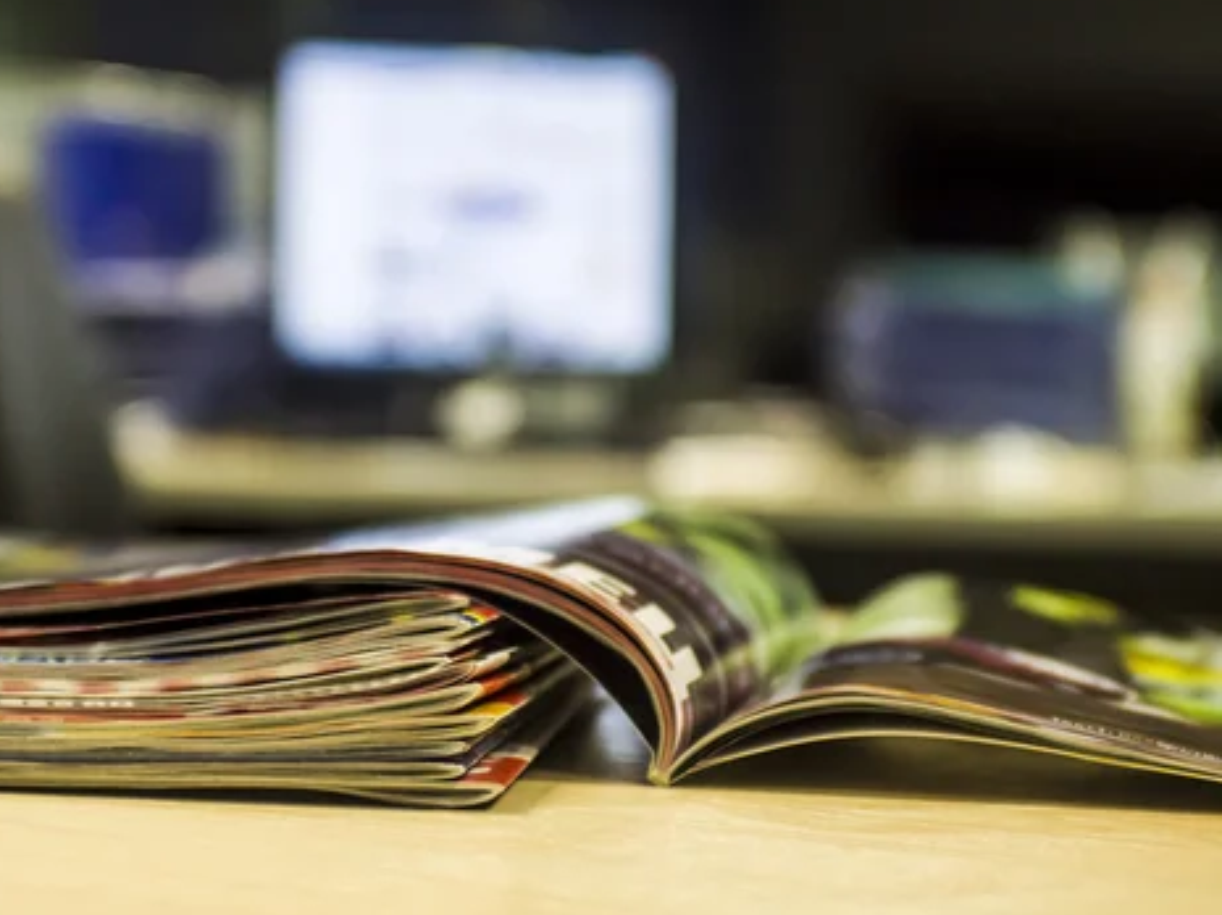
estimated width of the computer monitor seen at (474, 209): 0.42 m
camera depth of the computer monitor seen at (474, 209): 3.23 m
